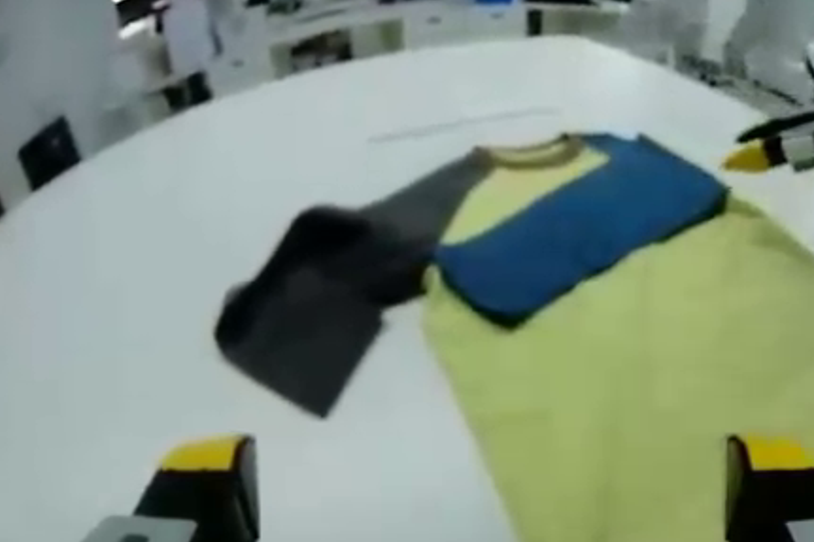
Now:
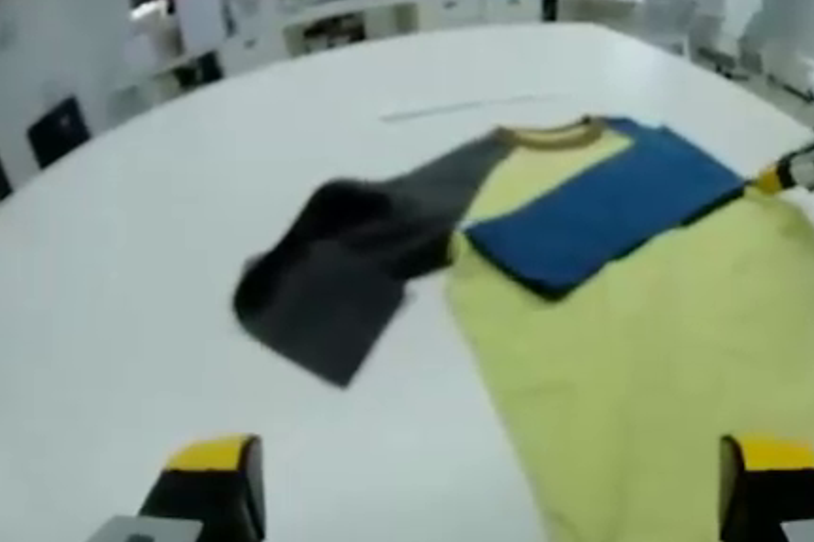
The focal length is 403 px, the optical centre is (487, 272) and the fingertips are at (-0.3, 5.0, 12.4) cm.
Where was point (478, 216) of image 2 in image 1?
[455, 239]
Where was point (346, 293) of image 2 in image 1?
[324, 322]
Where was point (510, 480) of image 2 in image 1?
[489, 508]
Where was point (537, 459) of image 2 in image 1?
[514, 486]
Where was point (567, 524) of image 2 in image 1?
out of view
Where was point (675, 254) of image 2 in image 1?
[653, 269]
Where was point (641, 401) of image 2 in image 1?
[619, 422]
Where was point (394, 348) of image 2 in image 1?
[372, 376]
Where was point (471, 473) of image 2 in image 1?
[449, 500]
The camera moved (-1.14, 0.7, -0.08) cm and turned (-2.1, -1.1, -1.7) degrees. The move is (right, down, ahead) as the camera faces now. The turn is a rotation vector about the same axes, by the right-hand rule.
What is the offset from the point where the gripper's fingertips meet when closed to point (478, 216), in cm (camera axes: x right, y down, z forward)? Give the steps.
Same point in image 1: (455, 239)
Lens distortion: small
With the camera's turn undone = (455, 239) rotated by (2.1, 1.1, 1.7) degrees = (464, 223)
Disparity in x = 464 - 478 = -14 px
Pixels from centre = 464 - 487 = -23 px
Depth = (focal length * move right - pixels from centre * move ahead) / disparity = (403 * (-1.14) - (-23) * (-0.08)) / (-14) = (-459.42 - 1.84) / (-14) = -461.26 / (-14) = 32.9 cm
Right of the camera = (x - centre x) * depth / focal length = (478 - 487) * 32.9 / 403 = -0.7 cm
Down from the camera = (y - centre y) * depth / focal length = (216 - 272) * 32.9 / 403 = -4.6 cm
From the fingertips = (right, down, depth) - fingertips = (-0.7, -4.6, 32.9) - (-0.3, 5.0, 12.4) = (-0.4, -9.6, 20.5) cm
Between the fingers? no
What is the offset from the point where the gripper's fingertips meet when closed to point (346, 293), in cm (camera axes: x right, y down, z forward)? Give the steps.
Same point in image 1: (324, 322)
Lens distortion: too large to triangulate
Estimated depth: about 26.6 cm
Right of the camera: about -9.7 cm
Down from the camera: about 1.5 cm
From the fingertips = (right, down, depth) - fingertips = (-9.7, 1.5, 26.6) - (-0.3, 5.0, 12.4) = (-9.4, -3.5, 14.2) cm
Between the fingers? no
